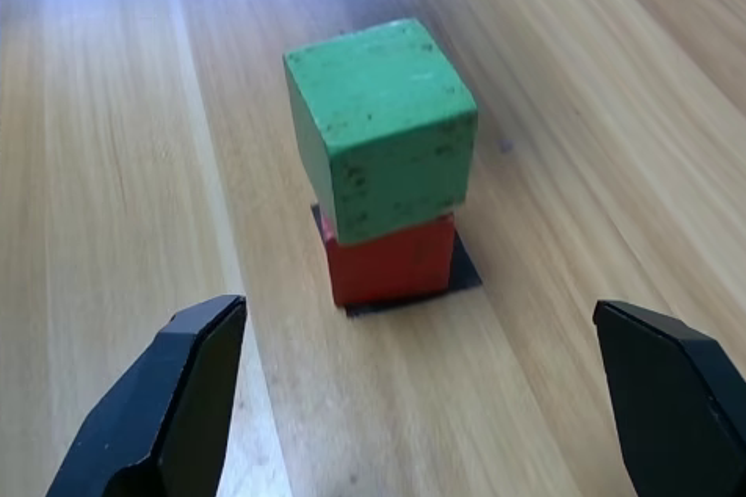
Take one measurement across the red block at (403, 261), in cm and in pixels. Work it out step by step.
Actual span: about 4.2 cm
Opposite edges: (327, 258), (451, 264)
Span in the image = sqrt((451 - 327)^2 + (264 - 258)^2) = 124 px
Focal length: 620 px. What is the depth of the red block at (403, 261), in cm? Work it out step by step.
Distance from the camera = focal length * actual span / span in the image = 620 * 4.2 / 124 = 21.0 cm
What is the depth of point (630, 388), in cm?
11.5
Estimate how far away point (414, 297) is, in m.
0.217
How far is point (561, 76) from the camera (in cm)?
27.6
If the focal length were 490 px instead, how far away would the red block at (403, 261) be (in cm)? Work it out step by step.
Distance from the camera = focal length * actual span / span in the image = 490 * 4.2 / 124 = 16.6 cm
